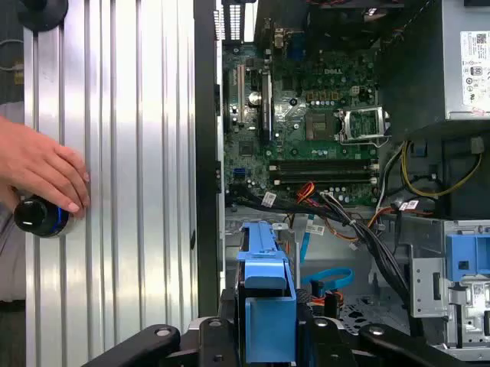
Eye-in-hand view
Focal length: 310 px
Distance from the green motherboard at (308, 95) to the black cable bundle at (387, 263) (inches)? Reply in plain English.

The black cable bundle at (387, 263) and the green motherboard at (308, 95) sit about 10.1 inches from each other.

